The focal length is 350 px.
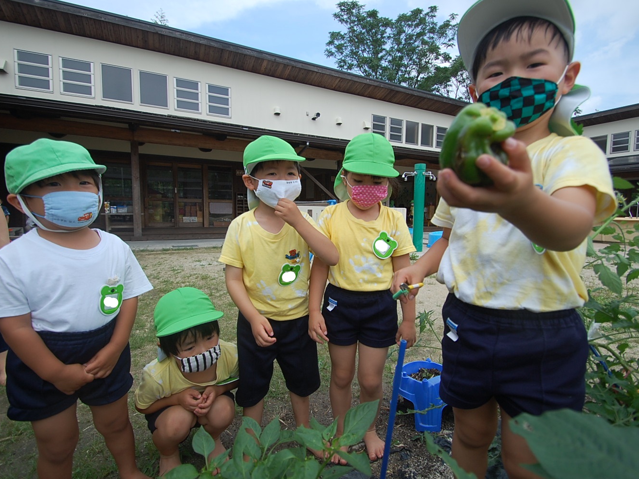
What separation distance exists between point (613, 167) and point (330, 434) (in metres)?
17.9

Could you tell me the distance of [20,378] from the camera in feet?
4.32

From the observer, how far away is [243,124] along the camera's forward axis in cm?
1160

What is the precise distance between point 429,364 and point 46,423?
6.33ft

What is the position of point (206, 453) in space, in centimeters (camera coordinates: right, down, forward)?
(-29, 55, 88)

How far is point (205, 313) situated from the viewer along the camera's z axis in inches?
64.5

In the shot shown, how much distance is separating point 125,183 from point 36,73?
3.42 meters

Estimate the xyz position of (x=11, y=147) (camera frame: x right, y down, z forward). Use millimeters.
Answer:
(-8188, -2450, 9257)

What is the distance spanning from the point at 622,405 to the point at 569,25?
1118mm

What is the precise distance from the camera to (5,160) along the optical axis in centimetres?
119

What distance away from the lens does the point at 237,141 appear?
1079 centimetres

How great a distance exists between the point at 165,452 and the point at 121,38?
11.5 meters

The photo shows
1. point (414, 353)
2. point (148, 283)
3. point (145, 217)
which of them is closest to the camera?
point (148, 283)

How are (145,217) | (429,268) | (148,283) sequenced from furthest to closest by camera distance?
(145,217) → (148,283) → (429,268)

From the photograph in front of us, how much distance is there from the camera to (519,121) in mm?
938

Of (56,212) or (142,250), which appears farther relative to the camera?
(142,250)

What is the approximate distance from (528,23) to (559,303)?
0.77 metres

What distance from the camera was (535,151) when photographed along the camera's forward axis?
95 centimetres

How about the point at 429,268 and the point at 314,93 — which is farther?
the point at 314,93

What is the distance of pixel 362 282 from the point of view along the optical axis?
1.74 metres

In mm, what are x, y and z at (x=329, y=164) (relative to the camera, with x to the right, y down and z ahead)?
(387, -3053, 13966)

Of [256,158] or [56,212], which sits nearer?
[56,212]

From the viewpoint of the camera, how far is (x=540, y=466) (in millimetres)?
481
